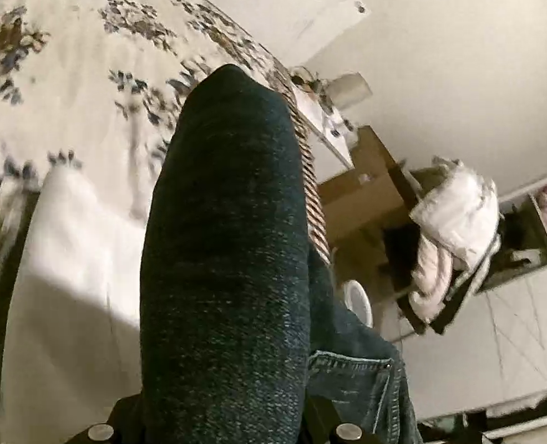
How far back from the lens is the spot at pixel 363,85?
1.54 m.

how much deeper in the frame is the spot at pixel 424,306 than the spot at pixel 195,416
1.45 m.

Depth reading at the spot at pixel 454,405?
1.85 m.

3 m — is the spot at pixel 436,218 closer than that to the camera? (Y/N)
Y.

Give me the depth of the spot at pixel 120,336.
0.22 m.

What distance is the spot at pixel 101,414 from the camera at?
0.18 m.

